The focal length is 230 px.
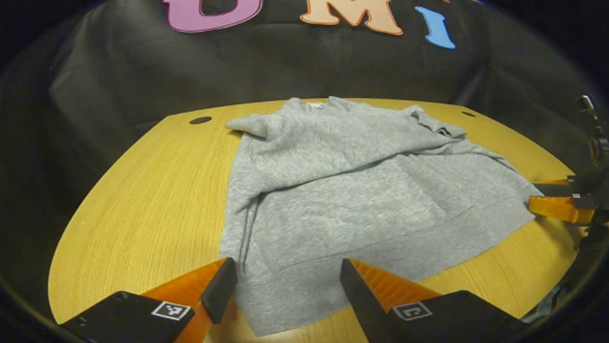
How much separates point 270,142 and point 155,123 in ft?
1.911

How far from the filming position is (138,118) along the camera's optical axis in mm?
581

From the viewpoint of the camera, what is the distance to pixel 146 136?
0.445 meters

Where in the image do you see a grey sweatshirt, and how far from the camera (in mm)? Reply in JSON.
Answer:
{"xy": [347, 196], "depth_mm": 230}

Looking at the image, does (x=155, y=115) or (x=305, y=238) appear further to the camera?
(x=155, y=115)

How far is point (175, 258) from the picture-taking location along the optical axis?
6.05 inches

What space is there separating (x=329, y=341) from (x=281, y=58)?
73.8cm

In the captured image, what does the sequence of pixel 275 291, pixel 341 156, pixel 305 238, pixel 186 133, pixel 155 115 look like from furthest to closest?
1. pixel 155 115
2. pixel 186 133
3. pixel 341 156
4. pixel 305 238
5. pixel 275 291

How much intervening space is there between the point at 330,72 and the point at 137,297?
0.741 meters

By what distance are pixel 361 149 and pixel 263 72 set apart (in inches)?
20.19

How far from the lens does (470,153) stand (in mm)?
324

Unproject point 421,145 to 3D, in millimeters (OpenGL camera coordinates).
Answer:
(185, 50, -314)

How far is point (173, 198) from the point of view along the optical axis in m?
0.230

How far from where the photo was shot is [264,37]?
56.0 centimetres

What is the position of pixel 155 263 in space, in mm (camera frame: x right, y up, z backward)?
(-131, -89, -146)

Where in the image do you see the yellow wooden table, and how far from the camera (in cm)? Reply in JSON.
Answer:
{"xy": [146, 210], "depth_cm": 20.9}

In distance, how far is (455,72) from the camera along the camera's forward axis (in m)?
0.685

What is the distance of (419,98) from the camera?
2.337ft

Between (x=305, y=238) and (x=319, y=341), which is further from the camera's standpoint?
(x=305, y=238)
